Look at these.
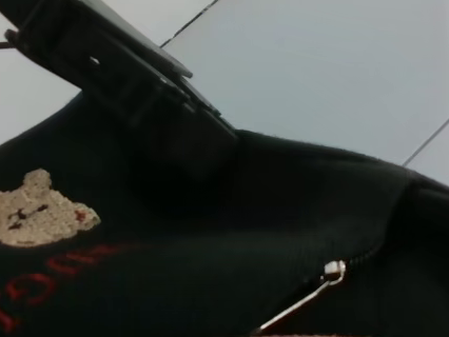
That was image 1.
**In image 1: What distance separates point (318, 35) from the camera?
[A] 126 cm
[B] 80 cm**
[B] 80 cm

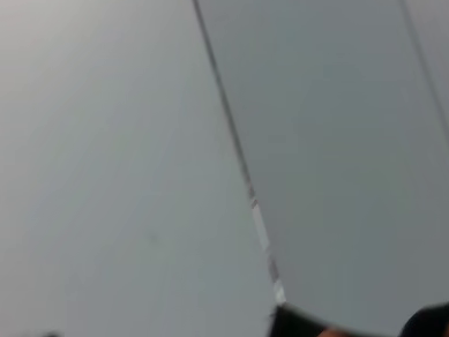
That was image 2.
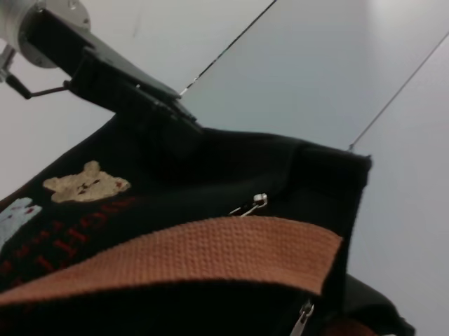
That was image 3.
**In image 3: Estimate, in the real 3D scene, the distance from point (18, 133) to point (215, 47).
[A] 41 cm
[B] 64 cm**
[A] 41 cm

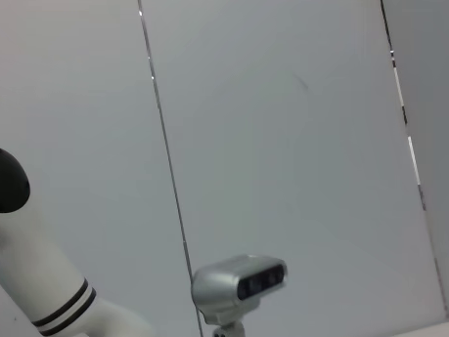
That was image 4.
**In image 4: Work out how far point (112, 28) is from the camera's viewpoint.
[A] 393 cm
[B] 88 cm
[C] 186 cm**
[B] 88 cm

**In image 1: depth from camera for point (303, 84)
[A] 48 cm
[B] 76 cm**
[B] 76 cm

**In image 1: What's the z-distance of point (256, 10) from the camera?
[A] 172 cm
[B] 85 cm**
[B] 85 cm

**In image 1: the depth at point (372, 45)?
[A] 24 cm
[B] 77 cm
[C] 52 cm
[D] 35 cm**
[B] 77 cm

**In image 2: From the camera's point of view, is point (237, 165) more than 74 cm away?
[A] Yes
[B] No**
[A] Yes

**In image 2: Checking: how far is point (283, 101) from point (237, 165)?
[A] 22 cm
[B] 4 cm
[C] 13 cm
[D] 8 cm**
[C] 13 cm

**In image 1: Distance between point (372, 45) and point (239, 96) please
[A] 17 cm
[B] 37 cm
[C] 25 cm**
[A] 17 cm

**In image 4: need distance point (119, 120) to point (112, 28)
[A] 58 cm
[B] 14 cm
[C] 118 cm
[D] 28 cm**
[B] 14 cm

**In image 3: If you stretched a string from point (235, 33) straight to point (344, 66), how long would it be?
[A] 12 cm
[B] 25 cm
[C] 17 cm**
[B] 25 cm

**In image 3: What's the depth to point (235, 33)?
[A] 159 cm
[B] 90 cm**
[B] 90 cm

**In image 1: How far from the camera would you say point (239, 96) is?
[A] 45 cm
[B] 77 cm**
[B] 77 cm

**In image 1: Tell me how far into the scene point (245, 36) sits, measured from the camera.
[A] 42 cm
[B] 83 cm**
[B] 83 cm

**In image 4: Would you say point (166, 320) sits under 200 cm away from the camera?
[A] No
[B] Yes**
[B] Yes

